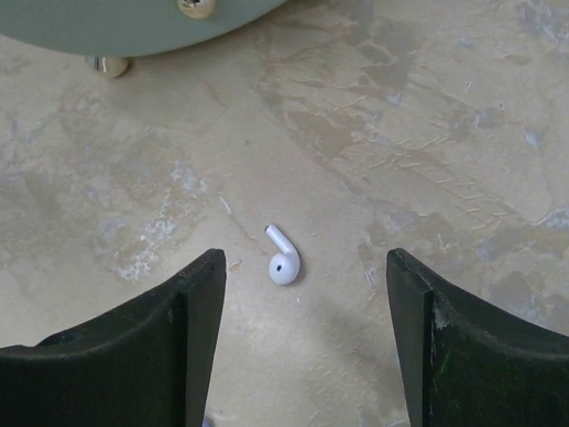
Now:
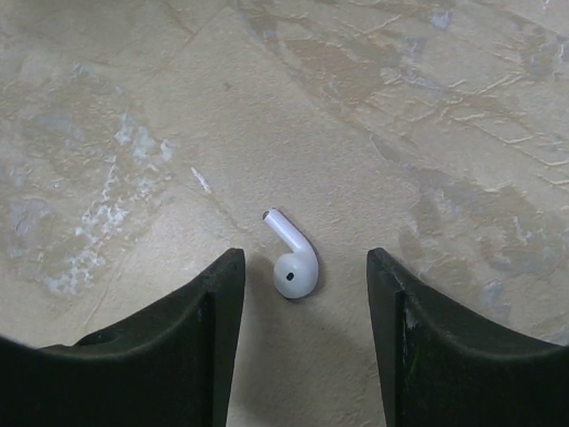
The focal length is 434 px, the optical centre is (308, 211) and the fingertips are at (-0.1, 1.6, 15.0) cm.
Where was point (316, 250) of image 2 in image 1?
[300, 253]
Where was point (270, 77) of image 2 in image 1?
[275, 136]
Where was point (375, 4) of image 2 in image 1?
[350, 88]
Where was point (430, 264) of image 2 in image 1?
[378, 265]
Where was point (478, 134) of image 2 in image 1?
[415, 177]
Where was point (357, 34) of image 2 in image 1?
[336, 108]
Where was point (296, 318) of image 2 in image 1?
[283, 299]
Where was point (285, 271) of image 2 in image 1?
[275, 266]
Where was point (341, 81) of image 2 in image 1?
[324, 140]
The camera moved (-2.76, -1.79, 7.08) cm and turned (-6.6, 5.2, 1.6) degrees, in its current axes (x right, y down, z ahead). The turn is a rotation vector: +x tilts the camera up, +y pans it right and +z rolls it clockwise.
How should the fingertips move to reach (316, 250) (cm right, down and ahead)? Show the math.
In image 1: (300, 253)
Lens distortion: small
With the camera's turn undone = (300, 253) rotated by (6.6, -5.2, -1.6) degrees = (261, 204)
Shift in x = 261 - 316 = -55 px
Pixels from centre = 261 - 308 = -47 px
Depth = (focal length * move right - pixels from centre * move ahead) / shift = (434 * (-2.76) - (-47) * 7.08) / (-55) = (-1197.84 - (-332.76)) / (-55) = -865.08 / (-55) = 15.7 cm
Right of the camera = (x - centre x) * depth / focal length = (316 - 308) * 15.7 / 434 = 0.3 cm
Down from the camera = (y - centre y) * depth / focal length = (250 - 211) * 15.7 / 434 = 1.4 cm
Offset = (right, down, depth) - fingertips = (0.3, 1.4, 15.7) - (-0.1, 1.6, 15.0) = (0.4, -0.2, 0.7) cm
Between the fingers? maybe
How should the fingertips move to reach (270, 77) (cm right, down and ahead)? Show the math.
In image 1: (275, 136)
Lens distortion: small
With the camera's turn undone = (275, 136) rotated by (6.6, -5.2, -1.6) degrees = (231, 84)
Shift in x = 231 - 270 = -39 px
Pixels from centre = 231 - 308 = -77 px
Depth = (focal length * move right - pixels from centre * move ahead) / shift = (434 * (-2.76) - (-77) * 7.08) / (-39) = (-1197.84 - (-545.16)) / (-39) = -652.68 / (-39) = 16.7 cm
Right of the camera = (x - centre x) * depth / focal length = (270 - 308) * 16.7 / 434 = -1.5 cm
Down from the camera = (y - centre y) * depth / focal length = (77 - 211) * 16.7 / 434 = -5.2 cm
Offset = (right, down, depth) - fingertips = (-1.5, -5.2, 16.7) - (-0.1, 1.6, 15.0) = (-1.4, -6.8, 1.7) cm
Between the fingers? no
